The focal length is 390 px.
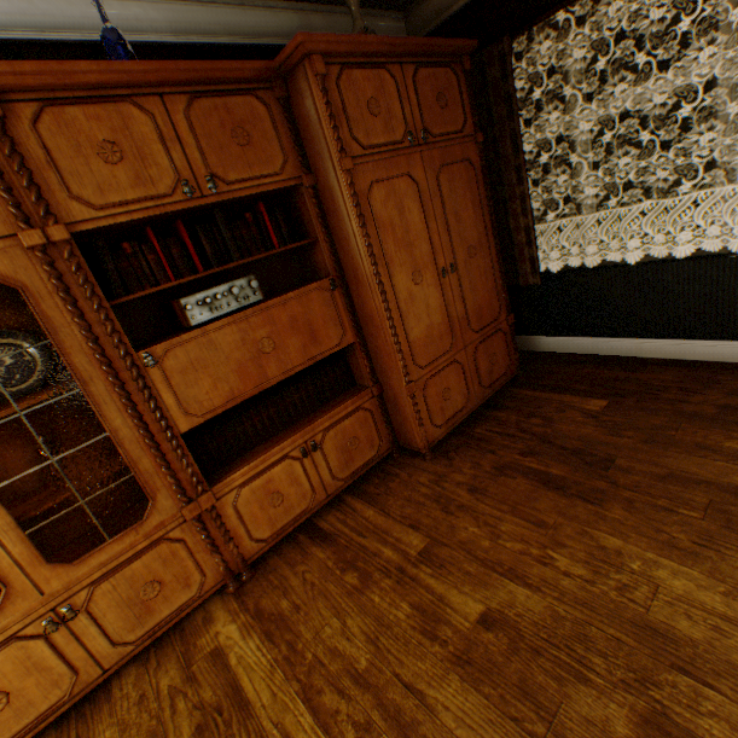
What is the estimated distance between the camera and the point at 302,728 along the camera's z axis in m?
1.49

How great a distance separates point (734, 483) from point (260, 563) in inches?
102

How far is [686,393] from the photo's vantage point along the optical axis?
2.62m

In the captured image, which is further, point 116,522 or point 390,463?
point 390,463

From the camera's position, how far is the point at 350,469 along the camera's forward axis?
2.73m

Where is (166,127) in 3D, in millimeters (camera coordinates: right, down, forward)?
(-957, -1142, 1847)

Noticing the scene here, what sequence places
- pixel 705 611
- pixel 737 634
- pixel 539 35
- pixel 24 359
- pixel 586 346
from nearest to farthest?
pixel 737 634, pixel 705 611, pixel 24 359, pixel 539 35, pixel 586 346

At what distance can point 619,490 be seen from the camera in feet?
6.73

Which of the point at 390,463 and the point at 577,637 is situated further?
the point at 390,463

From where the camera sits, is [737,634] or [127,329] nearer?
[737,634]

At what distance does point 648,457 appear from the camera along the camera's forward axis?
7.23 ft

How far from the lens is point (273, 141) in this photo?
217 cm

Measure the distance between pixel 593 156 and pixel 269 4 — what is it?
18407 millimetres

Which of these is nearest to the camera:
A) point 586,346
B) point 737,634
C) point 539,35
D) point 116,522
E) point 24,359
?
point 737,634

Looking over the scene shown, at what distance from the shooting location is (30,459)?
1.92 metres

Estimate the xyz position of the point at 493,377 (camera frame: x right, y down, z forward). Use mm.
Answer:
(1062, 72, 3268)

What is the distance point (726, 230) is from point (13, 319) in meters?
4.22

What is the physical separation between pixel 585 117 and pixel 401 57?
153 cm

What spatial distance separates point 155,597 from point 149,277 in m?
1.63

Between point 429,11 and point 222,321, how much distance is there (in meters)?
3.22

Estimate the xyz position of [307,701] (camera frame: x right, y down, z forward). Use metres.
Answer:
(-0.25, 1.35, 1.58)

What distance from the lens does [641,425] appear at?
2459 millimetres

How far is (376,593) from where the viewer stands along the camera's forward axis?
6.34 feet
